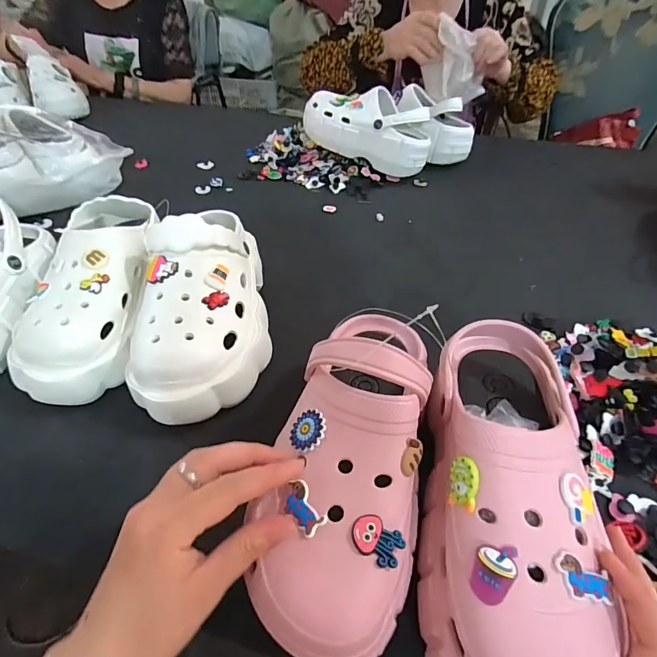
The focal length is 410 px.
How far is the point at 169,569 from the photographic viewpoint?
199 millimetres

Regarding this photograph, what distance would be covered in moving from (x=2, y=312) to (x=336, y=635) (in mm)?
437

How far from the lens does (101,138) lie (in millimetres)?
690

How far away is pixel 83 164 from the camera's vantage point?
0.666 meters

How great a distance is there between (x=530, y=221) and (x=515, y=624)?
23.07 inches

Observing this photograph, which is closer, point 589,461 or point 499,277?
point 589,461

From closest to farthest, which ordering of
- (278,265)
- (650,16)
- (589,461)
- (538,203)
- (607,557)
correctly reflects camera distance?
1. (607,557)
2. (589,461)
3. (278,265)
4. (538,203)
5. (650,16)

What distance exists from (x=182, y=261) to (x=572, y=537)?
0.371 metres

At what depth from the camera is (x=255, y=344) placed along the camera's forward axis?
39.5 cm

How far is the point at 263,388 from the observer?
0.405m

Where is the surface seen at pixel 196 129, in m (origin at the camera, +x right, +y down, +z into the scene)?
(-0.322, -0.485, 0.990)

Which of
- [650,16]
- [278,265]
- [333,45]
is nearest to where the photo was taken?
[278,265]

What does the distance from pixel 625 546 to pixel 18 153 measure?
844mm

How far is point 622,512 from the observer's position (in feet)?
1.031

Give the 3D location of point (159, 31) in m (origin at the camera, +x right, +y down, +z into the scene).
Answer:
(-0.480, -0.845, 1.155)

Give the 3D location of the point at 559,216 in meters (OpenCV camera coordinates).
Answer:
(0.370, -0.179, 0.649)

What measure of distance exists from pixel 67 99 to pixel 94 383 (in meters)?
0.906

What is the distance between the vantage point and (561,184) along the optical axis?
0.740m

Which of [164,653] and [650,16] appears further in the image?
[650,16]

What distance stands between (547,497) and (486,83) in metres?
0.914

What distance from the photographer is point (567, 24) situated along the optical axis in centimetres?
114.0

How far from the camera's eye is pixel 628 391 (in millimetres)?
360

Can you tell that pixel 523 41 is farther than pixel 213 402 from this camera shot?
Yes
